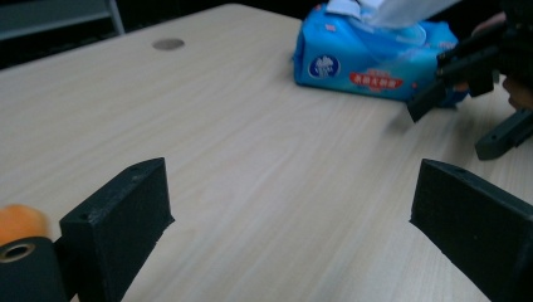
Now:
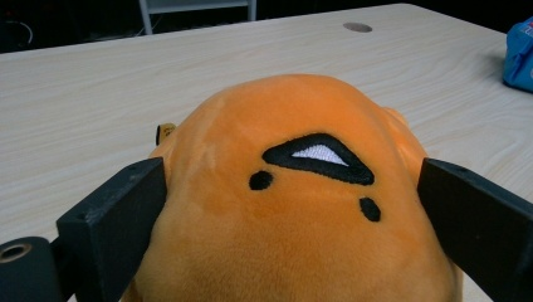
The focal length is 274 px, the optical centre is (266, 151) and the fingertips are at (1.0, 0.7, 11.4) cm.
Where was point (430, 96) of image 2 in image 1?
[219, 117]
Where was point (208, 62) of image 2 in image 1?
out of view
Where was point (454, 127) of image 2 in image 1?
[232, 151]
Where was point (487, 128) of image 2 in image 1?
[265, 143]
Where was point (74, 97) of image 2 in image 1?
out of view
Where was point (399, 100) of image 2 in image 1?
[186, 129]
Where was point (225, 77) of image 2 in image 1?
out of view
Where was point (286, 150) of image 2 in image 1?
out of view
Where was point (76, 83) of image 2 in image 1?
out of view
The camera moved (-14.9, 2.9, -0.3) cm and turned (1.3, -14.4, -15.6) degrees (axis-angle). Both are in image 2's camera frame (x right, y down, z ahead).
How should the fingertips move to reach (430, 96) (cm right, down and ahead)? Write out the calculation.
Same point in image 1: (219, 117)
Lens distortion: small
Corrected for the turn = (219, 117) rotated by (-1.3, 14.4, 15.6) degrees = (297, 122)
Parallax in x = 297 - 430 = -133 px
Pixels from centre = 297 - 266 = 31 px
Depth = (focal length * move right - pixels from centre * move ahead) / parallax = (274 * (-14.9) - 31 * (-0.3)) / (-133) = (-4082.6 - (-9.3)) / (-133) = -4073.3 / (-133) = 30.6 cm
Right of the camera ≈ 18.5 cm
Down from the camera ≈ -6.2 cm
Offset = (right, down, depth) - fingertips = (18.5, -6.2, 30.6) - (1.0, 0.7, 11.4) = (17.5, -6.9, 19.2) cm
If I closed now, would that point be between the fingertips? no
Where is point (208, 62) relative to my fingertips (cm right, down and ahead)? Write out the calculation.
Same point in image 1: out of view, so can't triangulate
Estimated depth ≈ 32.7 cm
Right of the camera = (x - centre x) * depth / focal length = (208 - 266) * 32.7 / 274 = -6.9 cm
Down from the camera = (y - centre y) * depth / focal length = (62 - 151) * 32.7 / 274 = -10.6 cm
Offset = (right, down, depth) - fingertips = (-6.9, -10.6, 32.7) - (1.0, 0.7, 11.4) = (-7.9, -11.3, 21.3) cm
If I closed now, would that point be between the fingertips? no
